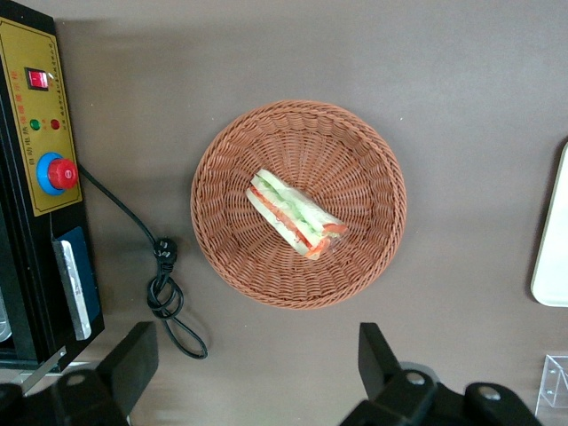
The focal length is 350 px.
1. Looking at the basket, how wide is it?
About 11.4 inches
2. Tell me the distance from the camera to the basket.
About 18.9 inches
